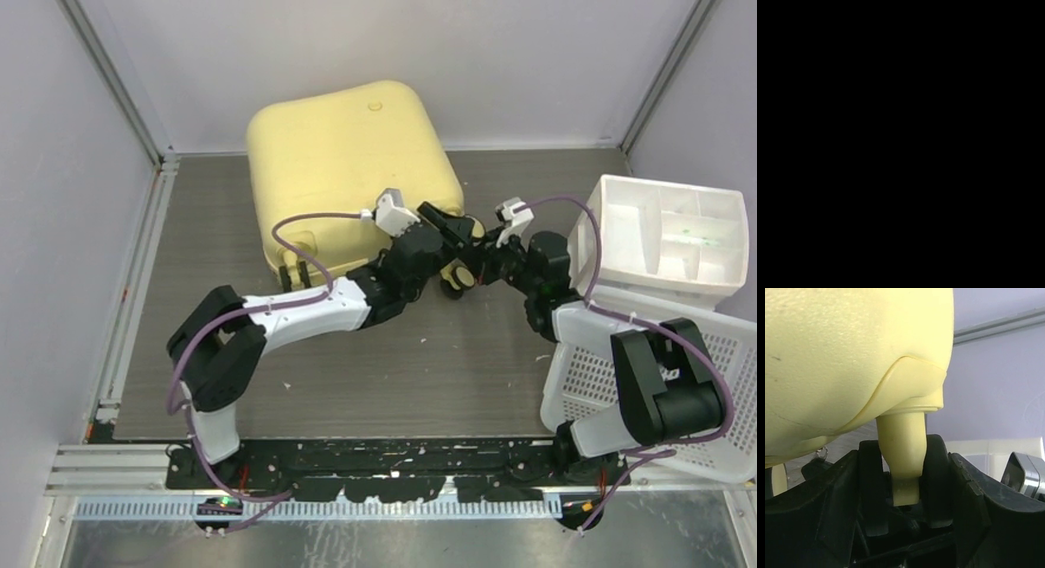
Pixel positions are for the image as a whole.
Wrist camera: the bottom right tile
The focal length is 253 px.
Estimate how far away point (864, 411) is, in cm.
9.6
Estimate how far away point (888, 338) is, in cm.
8.4
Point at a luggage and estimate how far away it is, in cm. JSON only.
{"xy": [778, 364], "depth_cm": 6.7}
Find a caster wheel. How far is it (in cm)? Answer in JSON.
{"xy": [934, 475], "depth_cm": 12.1}
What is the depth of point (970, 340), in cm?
67.8
